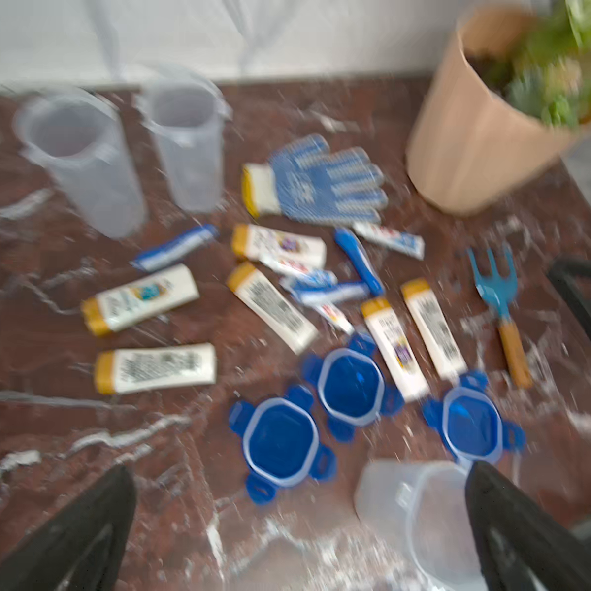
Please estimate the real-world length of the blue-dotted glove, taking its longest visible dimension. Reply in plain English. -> The maximum extent of the blue-dotted glove is roughly 22.4 centimeters.
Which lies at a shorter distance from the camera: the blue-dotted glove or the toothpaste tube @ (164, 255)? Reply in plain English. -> For the blue-dotted glove versus the toothpaste tube @ (164, 255), closer to the camera is the toothpaste tube.
